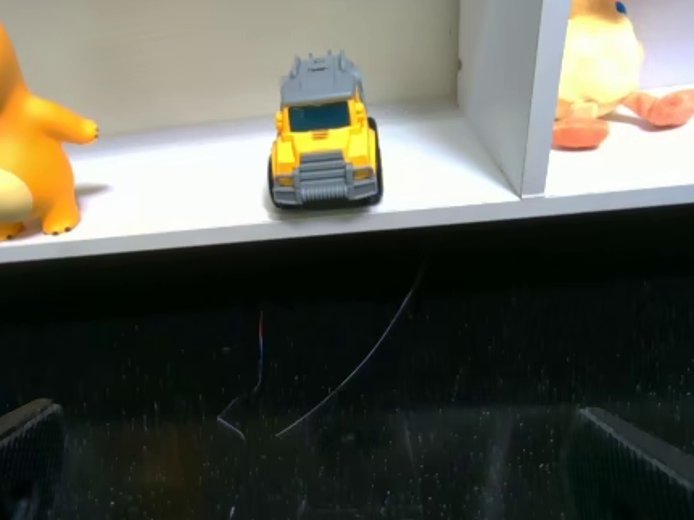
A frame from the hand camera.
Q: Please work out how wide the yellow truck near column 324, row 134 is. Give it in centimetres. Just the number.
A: 5.5
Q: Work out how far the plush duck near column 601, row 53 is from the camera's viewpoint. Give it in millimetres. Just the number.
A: 308
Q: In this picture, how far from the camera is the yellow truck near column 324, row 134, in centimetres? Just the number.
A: 27.0
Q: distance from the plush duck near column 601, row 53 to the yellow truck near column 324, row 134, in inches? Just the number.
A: 7.2
